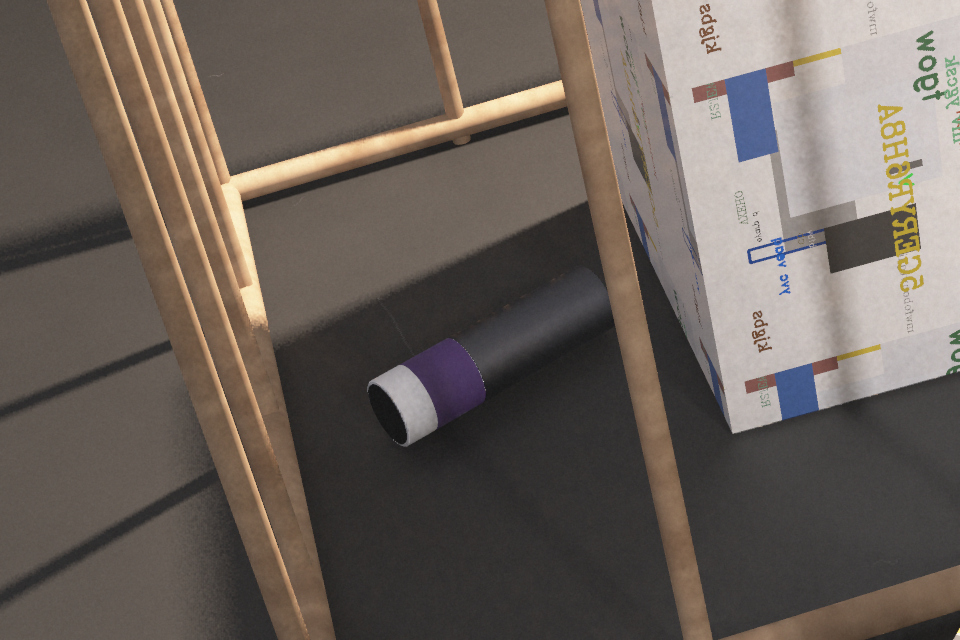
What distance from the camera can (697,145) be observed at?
0.333 meters

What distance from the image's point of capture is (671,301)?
40.2 centimetres

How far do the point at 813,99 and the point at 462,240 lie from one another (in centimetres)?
12.9

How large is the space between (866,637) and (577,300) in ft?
0.345

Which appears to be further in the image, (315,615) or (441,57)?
(441,57)

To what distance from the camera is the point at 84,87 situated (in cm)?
24.2

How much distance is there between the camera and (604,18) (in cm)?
38.5

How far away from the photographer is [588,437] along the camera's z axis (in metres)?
0.375

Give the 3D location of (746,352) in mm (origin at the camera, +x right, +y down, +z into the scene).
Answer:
(47, 6, 356)

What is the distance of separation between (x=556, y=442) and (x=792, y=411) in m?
0.044

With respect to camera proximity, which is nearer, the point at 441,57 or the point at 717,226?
the point at 717,226

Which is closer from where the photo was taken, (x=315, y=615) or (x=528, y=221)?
(x=315, y=615)

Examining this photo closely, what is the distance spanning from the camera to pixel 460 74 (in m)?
0.517

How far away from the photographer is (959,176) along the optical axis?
0.345m

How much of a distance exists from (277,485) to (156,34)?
0.361ft

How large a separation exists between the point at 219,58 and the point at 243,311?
195 mm

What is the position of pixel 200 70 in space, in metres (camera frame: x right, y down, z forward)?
(-0.077, -0.069, 0.555)

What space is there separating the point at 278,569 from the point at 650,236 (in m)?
0.148

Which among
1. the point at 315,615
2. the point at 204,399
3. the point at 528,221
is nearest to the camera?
the point at 204,399

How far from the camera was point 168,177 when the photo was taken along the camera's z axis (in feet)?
1.004

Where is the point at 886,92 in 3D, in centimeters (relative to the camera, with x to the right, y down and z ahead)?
(6.7, -3.8, 33.4)

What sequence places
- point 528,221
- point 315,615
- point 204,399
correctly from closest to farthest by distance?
point 204,399, point 315,615, point 528,221

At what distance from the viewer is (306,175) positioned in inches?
18.85
